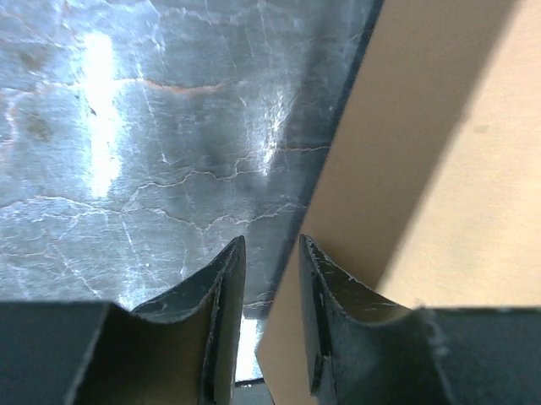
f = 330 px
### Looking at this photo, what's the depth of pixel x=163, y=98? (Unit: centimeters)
About 13.9 cm.

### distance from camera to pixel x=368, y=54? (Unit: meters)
It's about 0.138 m away.

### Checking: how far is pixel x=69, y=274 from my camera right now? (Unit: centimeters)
It's about 15.8 cm away.

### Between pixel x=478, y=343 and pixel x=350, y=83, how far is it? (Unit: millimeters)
Straight line: 147 mm.

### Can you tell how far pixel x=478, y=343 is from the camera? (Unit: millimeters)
Its depth is about 32 mm.

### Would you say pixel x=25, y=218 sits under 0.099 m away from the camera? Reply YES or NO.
NO

